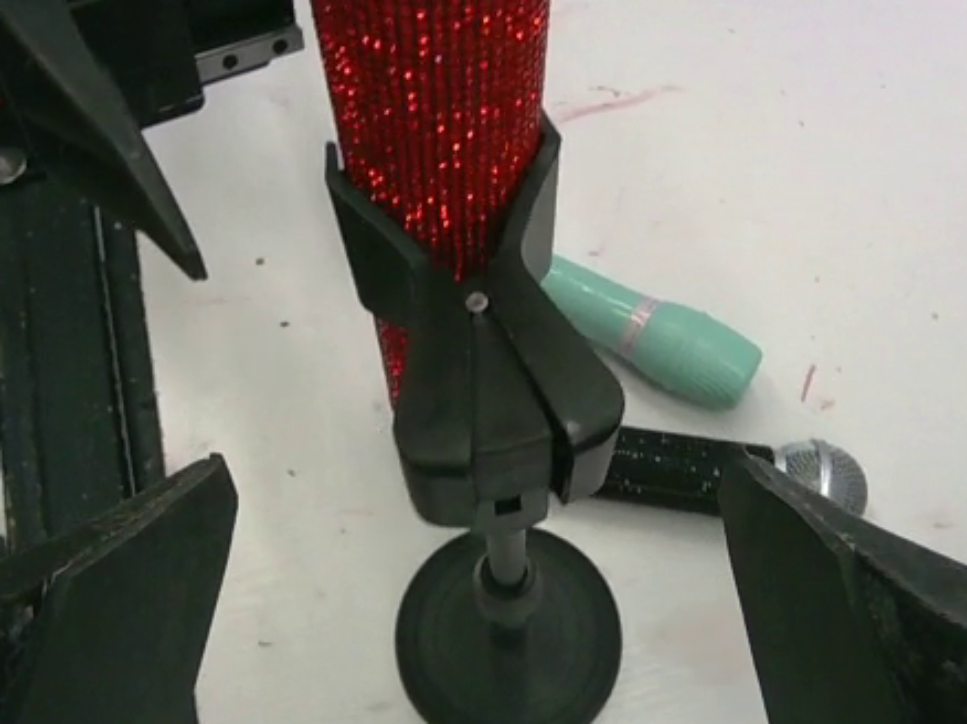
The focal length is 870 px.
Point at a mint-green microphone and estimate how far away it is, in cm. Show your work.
Position in the image: (694, 356)
Edge pixels: (630, 364), (661, 301)
Apparent size = √((661 − 630)² + (364 − 301)²) = 70 px
True size ≈ 3.7 cm
Depth = focal length × true size ÷ apparent size = 870 × 3.7 ÷ 70 = 46.0 cm
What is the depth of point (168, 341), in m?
0.499
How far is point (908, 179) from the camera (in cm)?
54.8
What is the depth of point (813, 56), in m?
0.593
